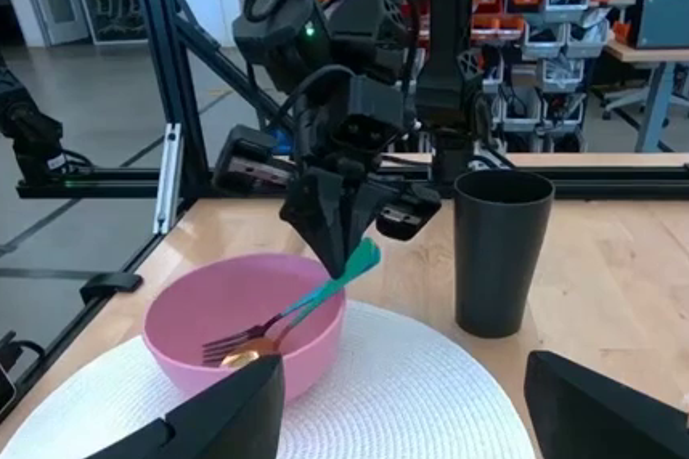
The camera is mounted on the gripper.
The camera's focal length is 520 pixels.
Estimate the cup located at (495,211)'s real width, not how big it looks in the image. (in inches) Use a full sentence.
Measured across, the cup located at (495,211) comes to 2.6 in.
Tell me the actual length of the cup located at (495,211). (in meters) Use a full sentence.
The actual length of the cup located at (495,211) is close to 0.141 m.
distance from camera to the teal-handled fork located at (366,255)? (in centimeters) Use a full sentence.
The teal-handled fork located at (366,255) is at a depth of 38.7 cm.
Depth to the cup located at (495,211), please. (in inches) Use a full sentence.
In camera coordinates, the cup located at (495,211) has a depth of 15.1 in.
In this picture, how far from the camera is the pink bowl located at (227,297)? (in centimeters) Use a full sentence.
The distance between the lens and the pink bowl located at (227,297) is 43.2 cm.
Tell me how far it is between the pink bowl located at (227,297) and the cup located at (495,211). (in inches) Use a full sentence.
The estimated distance from the cup located at (495,211) to the pink bowl located at (227,297) is 8.9 in.
